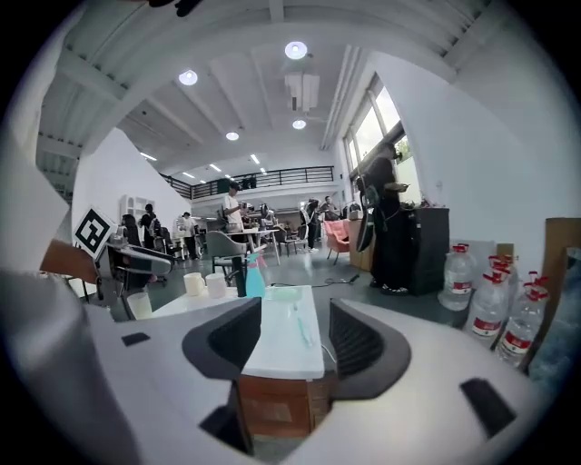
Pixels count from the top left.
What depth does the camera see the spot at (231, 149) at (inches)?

235.1in

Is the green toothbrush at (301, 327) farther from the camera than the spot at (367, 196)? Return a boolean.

False

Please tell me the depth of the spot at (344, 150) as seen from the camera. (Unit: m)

5.050m

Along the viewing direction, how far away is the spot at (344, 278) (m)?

1.805m

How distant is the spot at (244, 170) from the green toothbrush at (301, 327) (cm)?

763.4cm

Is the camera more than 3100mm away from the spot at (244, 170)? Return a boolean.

True

